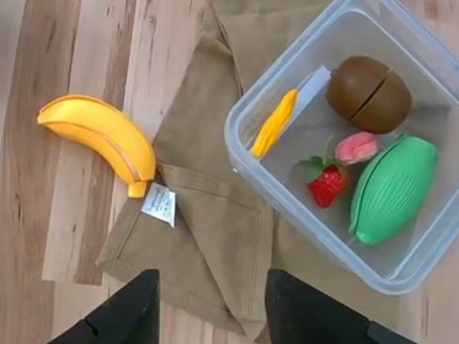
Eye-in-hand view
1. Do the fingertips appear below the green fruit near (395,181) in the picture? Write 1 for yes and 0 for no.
1
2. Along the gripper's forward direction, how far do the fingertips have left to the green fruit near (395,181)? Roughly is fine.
19 cm
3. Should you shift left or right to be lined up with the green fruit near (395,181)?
Right
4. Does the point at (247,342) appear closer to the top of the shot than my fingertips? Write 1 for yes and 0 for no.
0
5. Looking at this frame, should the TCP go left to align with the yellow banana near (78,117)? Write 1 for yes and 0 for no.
1
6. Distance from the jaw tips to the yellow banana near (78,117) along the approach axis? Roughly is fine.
20 cm
